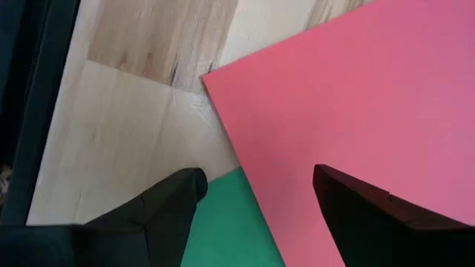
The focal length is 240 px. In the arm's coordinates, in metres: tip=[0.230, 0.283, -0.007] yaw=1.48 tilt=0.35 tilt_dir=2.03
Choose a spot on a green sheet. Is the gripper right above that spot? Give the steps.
Green sheet: pixel (228, 212)
Spot straight below the gripper: (258, 174)
Error right in the image ≈ -0.013 m
Error up in the image ≈ -0.017 m
Image right, in the arm's axes = (cos(yaw), sin(yaw)) = (cos(1.48), sin(1.48)) = (0.091, 0.996)
Image up, in the arm's axes = (-sin(yaw), cos(yaw)) = (-0.996, 0.091)
Move = error right · image right + error up · image up = -0.013 · (0.091, 0.996) + (-0.017) · (-0.996, 0.091) = (0.016, -0.014) m
Target = tip + move = (0.230, 0.283) + (0.016, -0.014) = (0.246, 0.269) m
Length of the move = √(0.016² + (-0.014)²) = 0.021 m
Lined up (within 0.02 m)? 0.021 ≥ 0.02, so no
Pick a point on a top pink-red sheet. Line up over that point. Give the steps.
Top pink-red sheet: pixel (350, 99)
Spot straight below the gripper: (258, 174)
Error right in the image ≈ 0.050 m
Error up in the image ≈ 0.034 m
Image right, in the arm's axes = (cos(yaw), sin(yaw)) = (cos(1.48), sin(1.48)) = (0.091, 0.996)
Image up, in the arm's axes = (-sin(yaw), cos(yaw)) = (-0.996, 0.091)
Move = error right · image right + error up · image up = 0.050 · (0.091, 0.996) + 0.034 · (-0.996, 0.091) = (-0.029, 0.053) m
Target = tip + move = (0.230, 0.283) + (-0.029, 0.053) = (0.201, 0.336) m
Length of the move = √((-0.029)² + 0.053²) = 0.060 m
Lined up already (within 0.02 m)? 0.060 ≥ 0.02, so no
